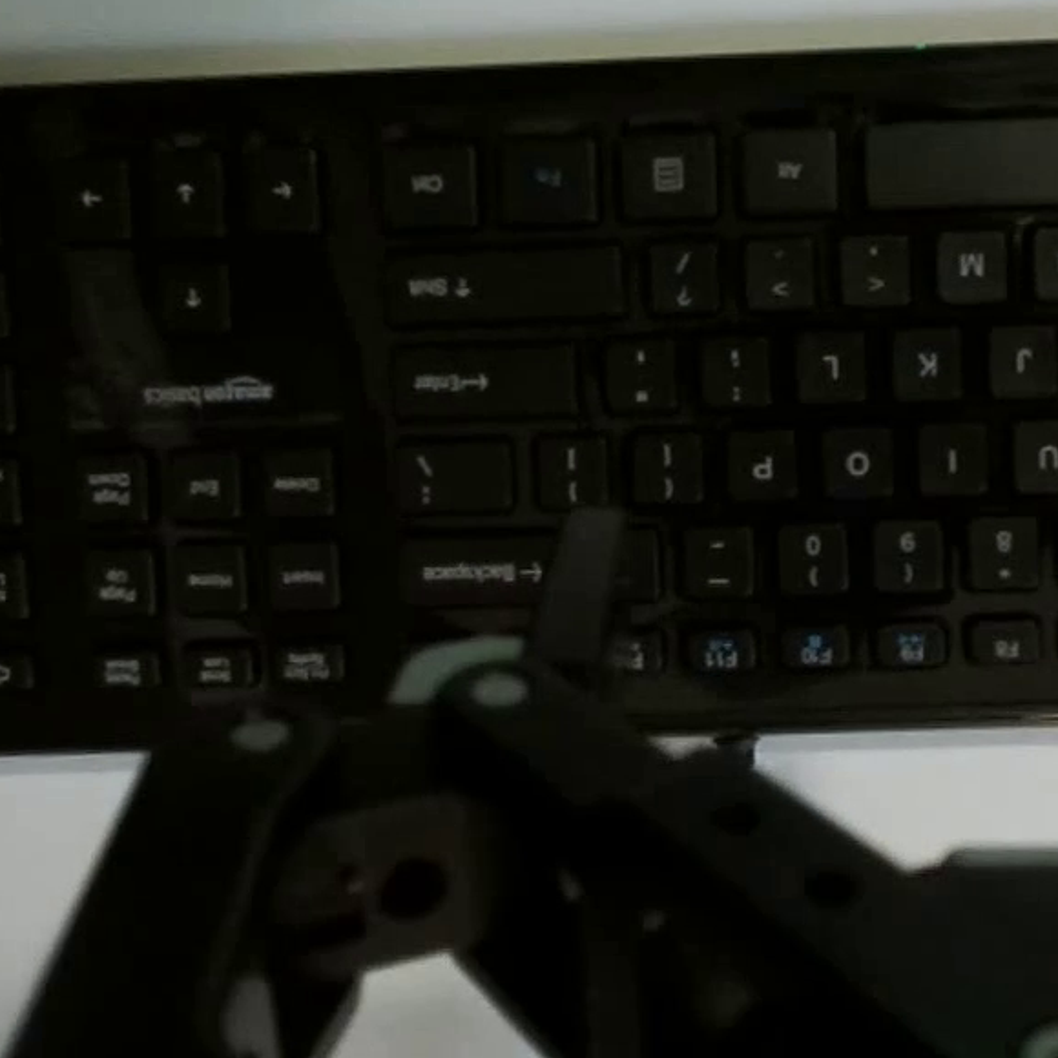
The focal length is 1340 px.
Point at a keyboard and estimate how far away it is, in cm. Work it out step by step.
Location: (145, 374)
Endpoints: (738, 57), (758, 728)
Span in the image = √((758 - 738)² + (728 - 57)²) = 671 px
Real span ≈ 13.5 cm
Depth = focal length · real span / span in the image = 1340 · 13.5 / 671 = 27.0 cm
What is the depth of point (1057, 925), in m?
0.09
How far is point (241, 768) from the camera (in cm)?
10.3
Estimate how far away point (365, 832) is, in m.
0.11
